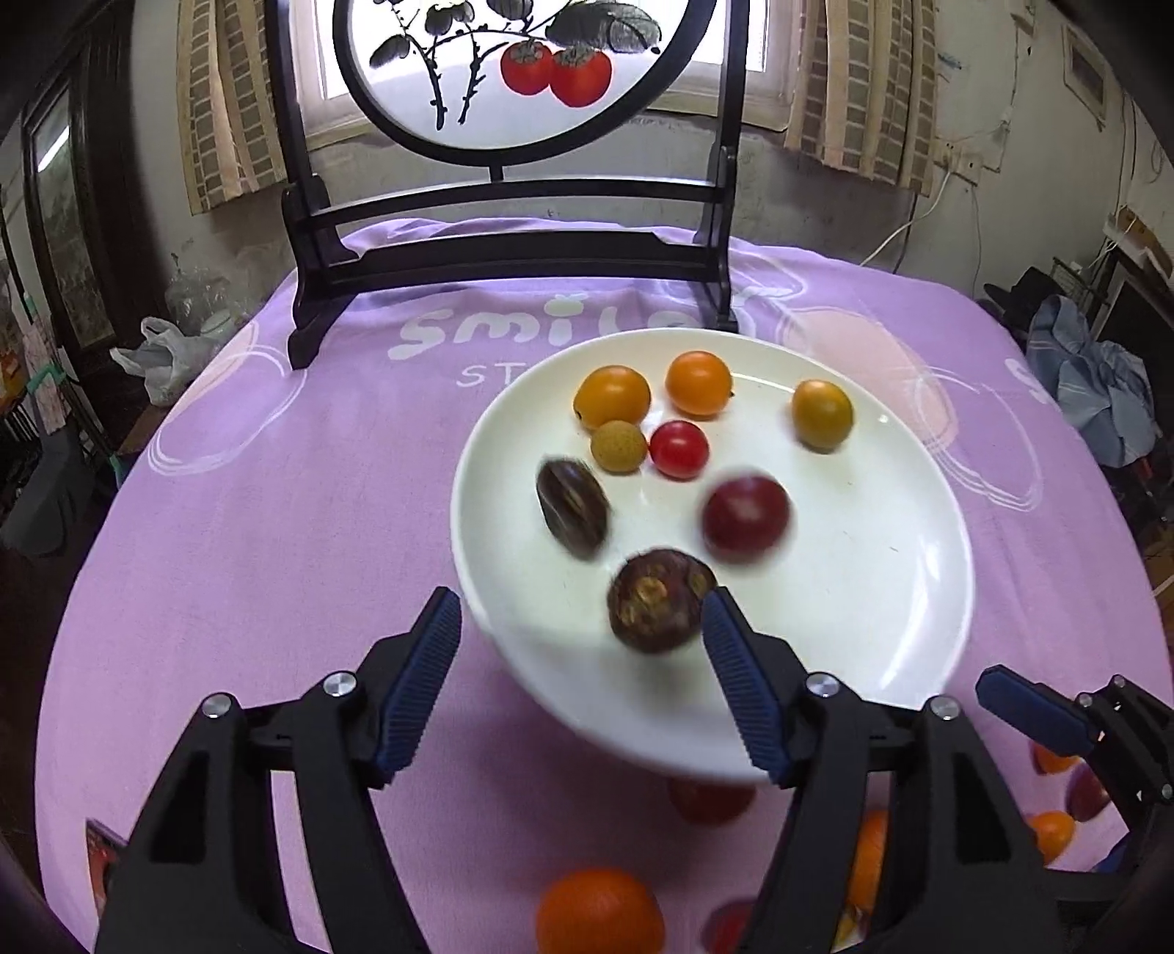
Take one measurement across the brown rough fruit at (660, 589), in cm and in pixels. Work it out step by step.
Actual size ≈ 4.2 cm
Edges: (639, 652), (675, 549)
Size in pixels = sqrt((675 - 639)^2 + (652 - 549)^2) = 109 px
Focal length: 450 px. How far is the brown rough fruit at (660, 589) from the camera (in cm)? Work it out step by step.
Depth = focal length * actual size / size in pixels = 450 * 4.2 / 109 = 17.3 cm
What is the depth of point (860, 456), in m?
0.236
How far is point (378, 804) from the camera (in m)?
0.131
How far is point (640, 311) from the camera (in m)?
0.336
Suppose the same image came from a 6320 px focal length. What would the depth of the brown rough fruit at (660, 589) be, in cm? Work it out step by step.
Depth = focal length * actual size / size in pixels = 6320 * 4.2 / 109 = 243.5 cm
